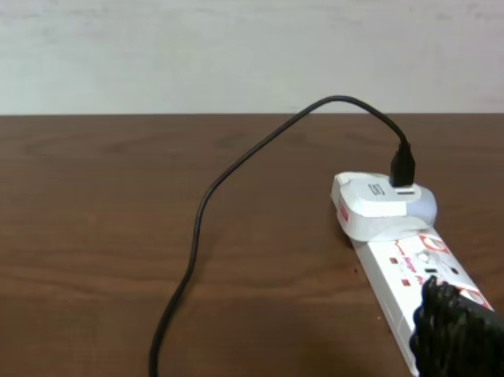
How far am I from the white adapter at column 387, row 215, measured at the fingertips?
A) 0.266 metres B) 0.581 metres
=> A) 0.266 metres
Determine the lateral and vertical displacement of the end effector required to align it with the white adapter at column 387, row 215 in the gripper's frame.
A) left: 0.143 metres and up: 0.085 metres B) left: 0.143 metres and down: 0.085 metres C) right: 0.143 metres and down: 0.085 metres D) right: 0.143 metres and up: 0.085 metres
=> C) right: 0.143 metres and down: 0.085 metres
